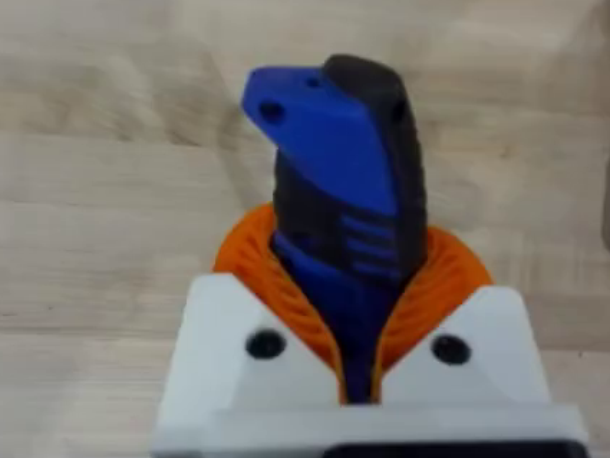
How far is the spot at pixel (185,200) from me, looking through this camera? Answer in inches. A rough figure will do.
~15in
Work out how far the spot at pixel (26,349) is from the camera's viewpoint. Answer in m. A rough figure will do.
~0.38m
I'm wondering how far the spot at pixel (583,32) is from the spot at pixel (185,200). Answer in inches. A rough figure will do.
~13in
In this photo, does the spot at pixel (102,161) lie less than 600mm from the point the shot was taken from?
yes
